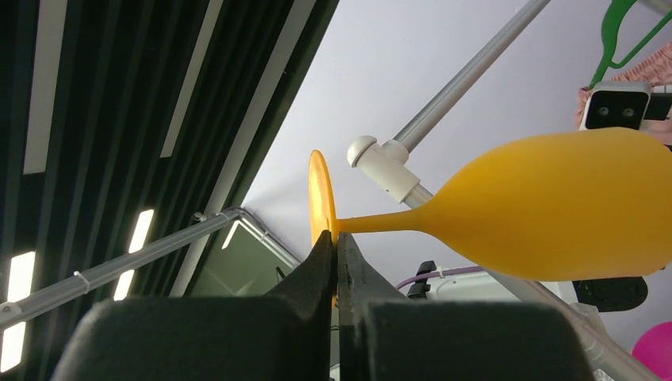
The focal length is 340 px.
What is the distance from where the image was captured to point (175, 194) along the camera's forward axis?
2576mm

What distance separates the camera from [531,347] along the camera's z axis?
1.19 inches

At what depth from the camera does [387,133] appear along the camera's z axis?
2.686 ft

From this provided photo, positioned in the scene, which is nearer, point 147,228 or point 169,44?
point 169,44

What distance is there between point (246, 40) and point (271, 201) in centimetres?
157.6

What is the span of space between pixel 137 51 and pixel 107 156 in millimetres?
640

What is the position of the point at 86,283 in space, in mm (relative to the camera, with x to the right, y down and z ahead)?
(-488, 172, 655)

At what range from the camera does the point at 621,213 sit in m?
0.147

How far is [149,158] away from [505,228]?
7.895ft

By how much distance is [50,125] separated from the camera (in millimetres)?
1549

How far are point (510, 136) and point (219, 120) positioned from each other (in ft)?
7.055

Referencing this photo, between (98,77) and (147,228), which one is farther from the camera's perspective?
(147,228)

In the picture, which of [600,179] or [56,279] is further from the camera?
[56,279]

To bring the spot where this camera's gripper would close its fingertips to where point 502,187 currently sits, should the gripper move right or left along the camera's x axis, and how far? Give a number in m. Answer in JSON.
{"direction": "right", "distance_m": 0.077}

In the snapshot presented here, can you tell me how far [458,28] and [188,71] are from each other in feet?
5.726

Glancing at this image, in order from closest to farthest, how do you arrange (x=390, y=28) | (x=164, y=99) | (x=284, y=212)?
(x=390, y=28)
(x=284, y=212)
(x=164, y=99)

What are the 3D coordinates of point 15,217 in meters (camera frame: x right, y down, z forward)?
(-1.602, 0.116, 1.679)

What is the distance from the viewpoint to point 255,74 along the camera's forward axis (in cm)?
249.8

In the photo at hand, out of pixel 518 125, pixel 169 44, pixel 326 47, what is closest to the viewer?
pixel 518 125

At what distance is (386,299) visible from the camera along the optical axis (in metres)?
0.077

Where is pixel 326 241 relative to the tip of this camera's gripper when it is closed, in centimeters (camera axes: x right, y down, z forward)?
(-0.4, -0.1, -2.2)

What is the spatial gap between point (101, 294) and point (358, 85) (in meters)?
2.784

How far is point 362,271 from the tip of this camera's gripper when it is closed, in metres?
0.053

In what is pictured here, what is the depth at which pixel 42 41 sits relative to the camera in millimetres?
1324

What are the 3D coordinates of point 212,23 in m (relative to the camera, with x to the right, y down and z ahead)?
(-0.707, -0.955, 1.902)

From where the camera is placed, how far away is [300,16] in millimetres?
2399

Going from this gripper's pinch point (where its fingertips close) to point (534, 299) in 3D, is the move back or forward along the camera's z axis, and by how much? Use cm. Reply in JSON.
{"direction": "forward", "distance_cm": 10.7}
